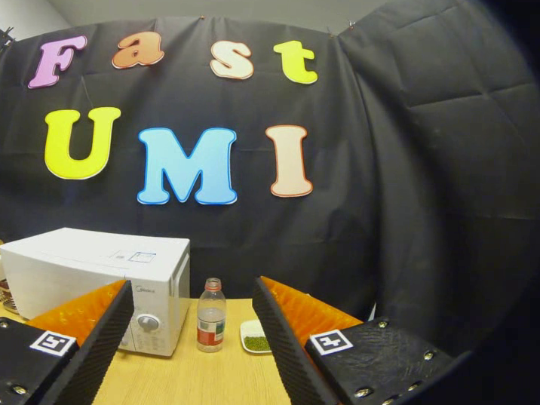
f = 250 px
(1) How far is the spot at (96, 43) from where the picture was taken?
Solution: 672mm.
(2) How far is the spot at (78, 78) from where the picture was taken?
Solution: 655mm.
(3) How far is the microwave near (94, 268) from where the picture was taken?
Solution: 322mm.
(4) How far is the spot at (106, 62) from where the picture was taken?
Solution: 696mm.
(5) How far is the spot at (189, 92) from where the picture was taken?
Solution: 798mm.
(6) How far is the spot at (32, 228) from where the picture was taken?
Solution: 619mm.
